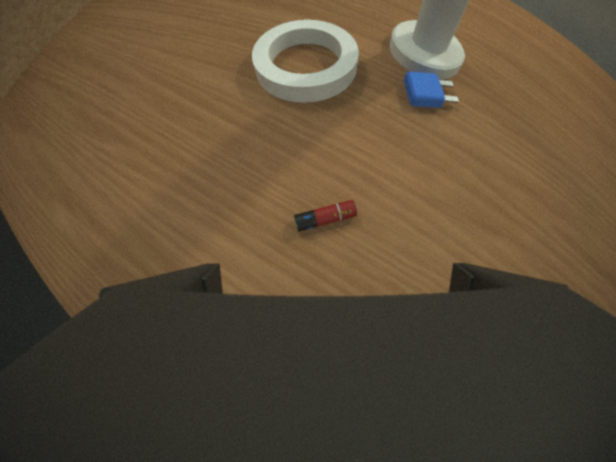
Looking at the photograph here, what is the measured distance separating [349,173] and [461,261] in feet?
0.412

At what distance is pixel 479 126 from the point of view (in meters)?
0.270

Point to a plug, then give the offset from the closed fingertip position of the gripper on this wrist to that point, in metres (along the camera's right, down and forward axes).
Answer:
[426, 89], offset (0.105, -0.163, 0.133)

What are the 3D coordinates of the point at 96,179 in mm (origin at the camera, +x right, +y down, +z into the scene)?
(-232, -57, 270)

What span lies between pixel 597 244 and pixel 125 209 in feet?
1.701

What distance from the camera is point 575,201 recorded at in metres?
0.246

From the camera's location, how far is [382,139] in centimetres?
26.7

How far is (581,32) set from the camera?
0.337m

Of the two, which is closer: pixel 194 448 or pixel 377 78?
pixel 194 448

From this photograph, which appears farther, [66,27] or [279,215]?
[66,27]

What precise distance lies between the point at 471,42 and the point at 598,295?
0.351 metres

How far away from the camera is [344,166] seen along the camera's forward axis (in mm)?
261

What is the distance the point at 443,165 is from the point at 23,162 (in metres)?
0.542

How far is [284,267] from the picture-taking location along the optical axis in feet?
0.791

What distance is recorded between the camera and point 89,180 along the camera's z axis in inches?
10.64

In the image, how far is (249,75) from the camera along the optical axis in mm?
293

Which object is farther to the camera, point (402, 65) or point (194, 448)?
point (402, 65)

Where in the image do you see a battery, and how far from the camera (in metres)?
(325, 215), 0.236 metres

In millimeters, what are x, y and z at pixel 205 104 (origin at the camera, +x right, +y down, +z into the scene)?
(-108, -134, 285)
